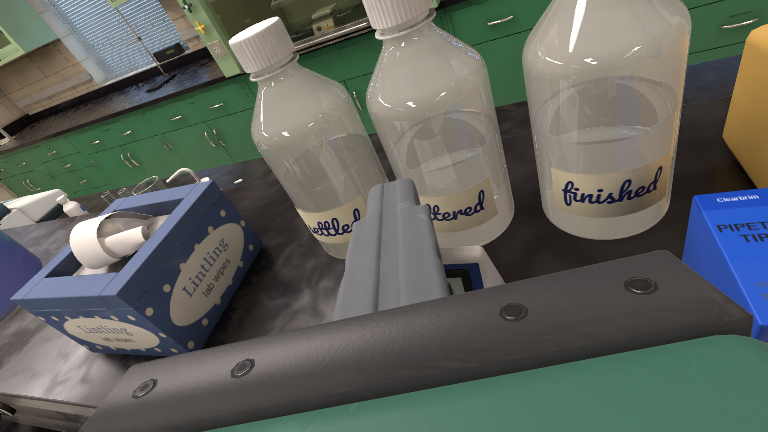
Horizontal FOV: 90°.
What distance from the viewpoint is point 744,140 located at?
0.21 meters

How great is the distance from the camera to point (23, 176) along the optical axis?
3600mm

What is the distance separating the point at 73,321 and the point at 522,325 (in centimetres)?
33.1

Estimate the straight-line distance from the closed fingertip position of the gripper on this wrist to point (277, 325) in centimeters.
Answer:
14.2

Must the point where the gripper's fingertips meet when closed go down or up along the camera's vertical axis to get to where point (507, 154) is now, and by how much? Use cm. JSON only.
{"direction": "up", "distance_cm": 4.5}

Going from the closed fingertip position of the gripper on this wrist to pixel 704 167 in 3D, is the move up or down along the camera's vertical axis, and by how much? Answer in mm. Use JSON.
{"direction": "up", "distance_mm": 24}

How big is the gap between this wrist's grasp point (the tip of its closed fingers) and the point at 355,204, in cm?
7.6

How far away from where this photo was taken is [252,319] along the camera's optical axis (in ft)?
0.93

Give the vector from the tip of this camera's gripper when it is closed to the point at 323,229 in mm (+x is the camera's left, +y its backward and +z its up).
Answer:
(48, -85, -15)

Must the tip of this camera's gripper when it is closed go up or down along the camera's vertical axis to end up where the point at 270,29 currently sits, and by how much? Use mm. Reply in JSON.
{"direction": "up", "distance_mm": 95}

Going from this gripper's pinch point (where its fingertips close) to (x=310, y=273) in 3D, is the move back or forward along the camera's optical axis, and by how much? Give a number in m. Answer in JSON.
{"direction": "forward", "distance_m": 0.112}

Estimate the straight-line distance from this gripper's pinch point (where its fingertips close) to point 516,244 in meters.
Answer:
0.10

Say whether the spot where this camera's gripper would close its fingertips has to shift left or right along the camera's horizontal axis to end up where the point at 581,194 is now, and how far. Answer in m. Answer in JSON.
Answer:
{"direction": "right", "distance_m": 0.099}

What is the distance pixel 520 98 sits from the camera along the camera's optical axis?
2.05m

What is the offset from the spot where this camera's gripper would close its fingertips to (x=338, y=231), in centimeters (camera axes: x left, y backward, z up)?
(3.8, -8.3, -1.6)

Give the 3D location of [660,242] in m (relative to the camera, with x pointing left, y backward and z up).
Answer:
(-0.151, -0.212, -0.014)

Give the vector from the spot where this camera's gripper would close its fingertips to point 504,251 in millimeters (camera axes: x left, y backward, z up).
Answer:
(-70, -60, -28)

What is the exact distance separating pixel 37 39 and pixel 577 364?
14.493 ft

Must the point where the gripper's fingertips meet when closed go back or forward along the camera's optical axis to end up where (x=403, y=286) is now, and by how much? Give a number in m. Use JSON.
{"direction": "back", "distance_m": 0.085}

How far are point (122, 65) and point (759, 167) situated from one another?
4341mm
